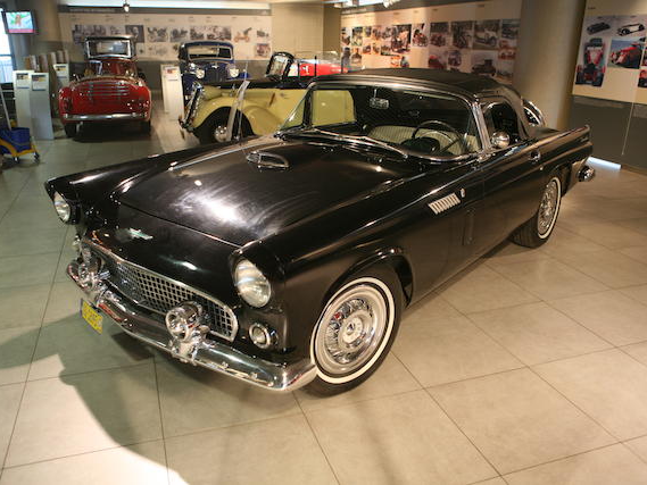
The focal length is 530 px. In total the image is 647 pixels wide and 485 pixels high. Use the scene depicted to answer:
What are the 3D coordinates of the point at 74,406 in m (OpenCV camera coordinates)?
(-1.18, 0.77, 2.51)

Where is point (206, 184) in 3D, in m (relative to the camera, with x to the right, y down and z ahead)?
(-0.62, -0.31, 2.82)

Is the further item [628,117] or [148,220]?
[628,117]

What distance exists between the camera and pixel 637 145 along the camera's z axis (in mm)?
7328

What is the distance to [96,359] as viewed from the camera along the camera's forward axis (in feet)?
9.41

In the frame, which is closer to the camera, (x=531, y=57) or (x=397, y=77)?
(x=397, y=77)

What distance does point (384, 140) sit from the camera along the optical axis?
3.47 m

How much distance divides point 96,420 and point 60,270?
1890 mm

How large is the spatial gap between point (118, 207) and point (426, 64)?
31.4 ft

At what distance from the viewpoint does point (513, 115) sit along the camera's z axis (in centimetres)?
379

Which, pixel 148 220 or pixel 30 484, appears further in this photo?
pixel 148 220

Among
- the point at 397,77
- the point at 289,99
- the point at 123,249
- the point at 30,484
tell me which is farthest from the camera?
the point at 289,99

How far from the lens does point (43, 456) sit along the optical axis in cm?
221

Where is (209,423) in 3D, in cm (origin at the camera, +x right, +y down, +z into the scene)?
(-52, 82, 241)

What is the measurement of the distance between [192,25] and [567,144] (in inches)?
553

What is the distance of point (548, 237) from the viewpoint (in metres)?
4.73

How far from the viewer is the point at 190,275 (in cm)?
224

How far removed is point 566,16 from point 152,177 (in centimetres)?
706

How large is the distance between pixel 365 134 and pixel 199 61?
910 cm

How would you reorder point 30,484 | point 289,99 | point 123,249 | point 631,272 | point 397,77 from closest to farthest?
point 30,484, point 123,249, point 397,77, point 631,272, point 289,99

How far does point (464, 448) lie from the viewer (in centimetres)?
231

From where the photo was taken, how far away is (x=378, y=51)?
12.9m

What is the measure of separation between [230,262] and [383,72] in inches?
86.2
